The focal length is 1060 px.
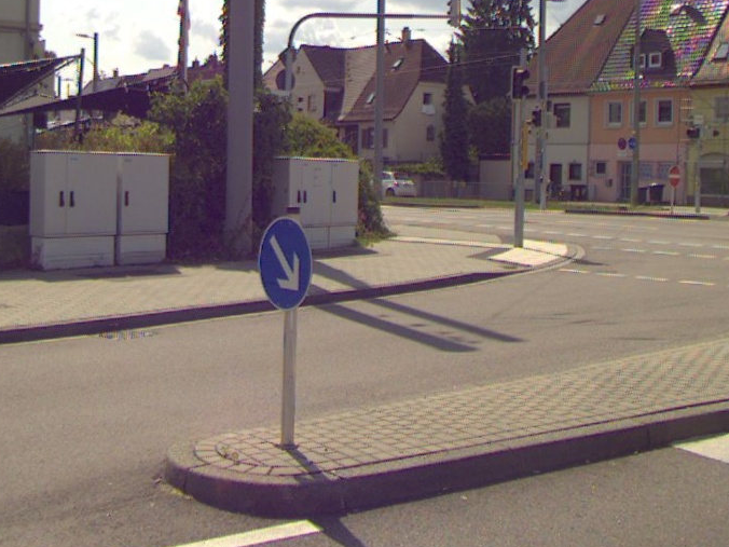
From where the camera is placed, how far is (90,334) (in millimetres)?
9107

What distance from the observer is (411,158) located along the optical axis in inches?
2681

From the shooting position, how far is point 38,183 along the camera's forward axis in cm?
1326

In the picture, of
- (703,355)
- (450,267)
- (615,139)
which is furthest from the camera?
(615,139)

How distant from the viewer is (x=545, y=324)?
9845mm

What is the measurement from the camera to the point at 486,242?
18544 millimetres

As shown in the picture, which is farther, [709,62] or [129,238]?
[709,62]

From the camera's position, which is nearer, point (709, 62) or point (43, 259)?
point (43, 259)

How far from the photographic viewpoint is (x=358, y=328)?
31.2ft

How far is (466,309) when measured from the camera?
1091 centimetres

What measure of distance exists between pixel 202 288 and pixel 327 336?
262cm

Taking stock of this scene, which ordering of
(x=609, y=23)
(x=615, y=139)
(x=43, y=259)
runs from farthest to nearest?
(x=609, y=23), (x=615, y=139), (x=43, y=259)

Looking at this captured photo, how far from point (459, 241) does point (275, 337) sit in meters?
9.65

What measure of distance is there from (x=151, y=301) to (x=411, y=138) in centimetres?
6773

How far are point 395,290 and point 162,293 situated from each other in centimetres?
282

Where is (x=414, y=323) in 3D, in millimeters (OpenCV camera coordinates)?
(429, 421, 9956)

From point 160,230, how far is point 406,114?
6256cm

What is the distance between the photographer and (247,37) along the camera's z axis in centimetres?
1810

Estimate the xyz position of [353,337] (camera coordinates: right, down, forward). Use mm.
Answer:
(-118, 503, 9077)

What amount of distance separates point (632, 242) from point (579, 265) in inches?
197

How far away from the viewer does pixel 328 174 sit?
17914 mm

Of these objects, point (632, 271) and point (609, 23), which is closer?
point (632, 271)

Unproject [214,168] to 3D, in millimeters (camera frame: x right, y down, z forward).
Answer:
(-2334, -1542, 16098)
